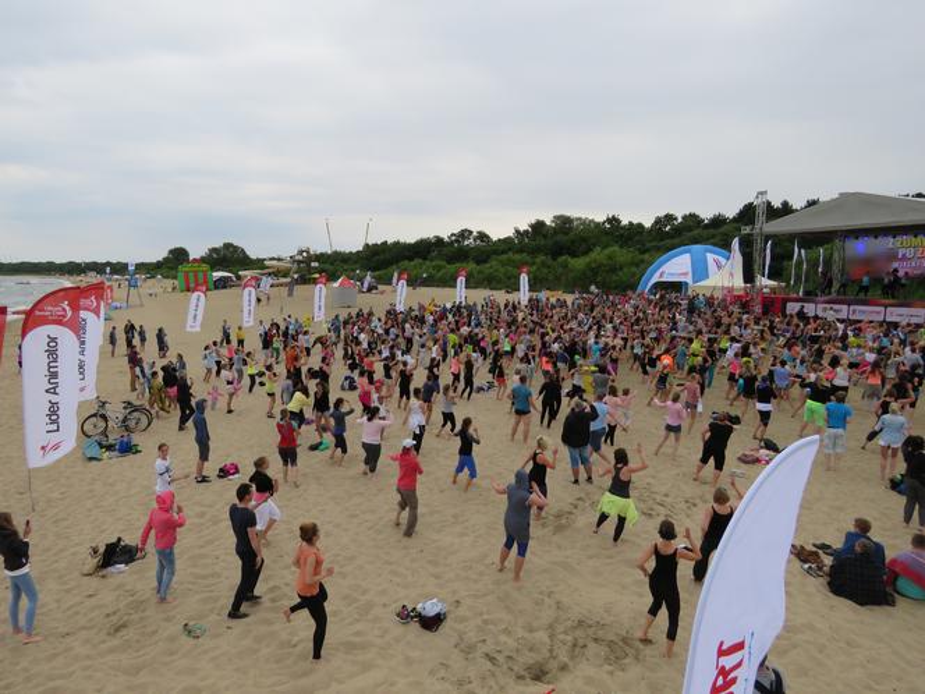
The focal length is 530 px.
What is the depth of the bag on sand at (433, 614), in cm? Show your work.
Edge pixels: (432, 597), (432, 632)
Actual size: about 34.1 cm
Size in the image = 632 - 597 = 35 px
Depth = focal length * actual size / size in the image = 530 * 34.1 / 35 = 516.4 cm
